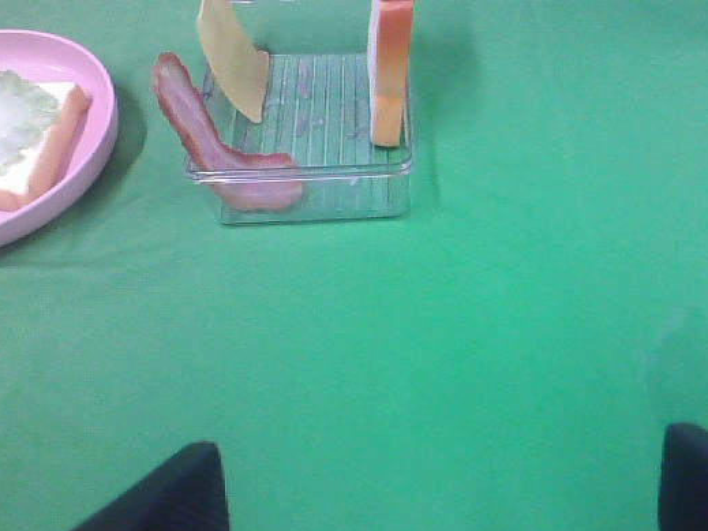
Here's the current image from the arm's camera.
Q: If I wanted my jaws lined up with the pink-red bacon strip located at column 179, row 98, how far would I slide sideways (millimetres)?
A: 137 millimetres left.
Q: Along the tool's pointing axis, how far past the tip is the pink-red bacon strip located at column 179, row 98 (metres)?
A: 0.307 metres.
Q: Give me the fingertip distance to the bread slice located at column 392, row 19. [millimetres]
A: 328 millimetres.
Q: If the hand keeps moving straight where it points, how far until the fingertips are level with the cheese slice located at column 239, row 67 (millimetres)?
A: 408 millimetres.
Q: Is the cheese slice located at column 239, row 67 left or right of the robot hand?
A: Left.
